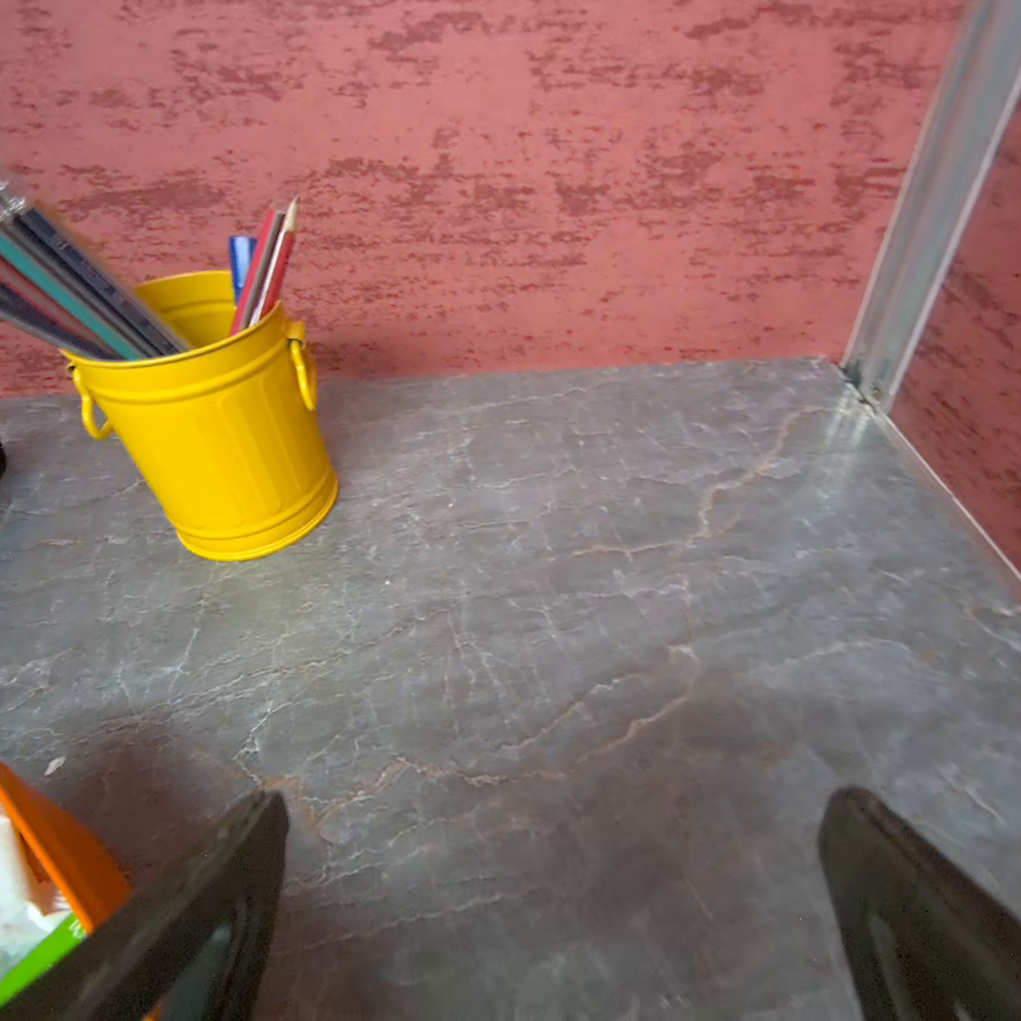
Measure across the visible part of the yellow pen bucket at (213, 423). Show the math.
Real size ~ 10.0 cm
Edge pixels: (144, 477), (305, 340)
Size in pixels = sqrt((305 - 144)**2 + (477 - 340)**2) = 211 px
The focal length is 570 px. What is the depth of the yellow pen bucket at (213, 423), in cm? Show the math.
Distance from the camera = focal length * real size / size in pixels = 570 * 10.0 / 211 = 27.0 cm
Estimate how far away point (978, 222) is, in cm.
36.4
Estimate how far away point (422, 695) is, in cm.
25.8
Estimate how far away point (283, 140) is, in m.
0.364
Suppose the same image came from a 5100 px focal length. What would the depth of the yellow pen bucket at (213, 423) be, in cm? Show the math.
Distance from the camera = focal length * real size / size in pixels = 5100 * 10.0 / 211 = 241.7 cm
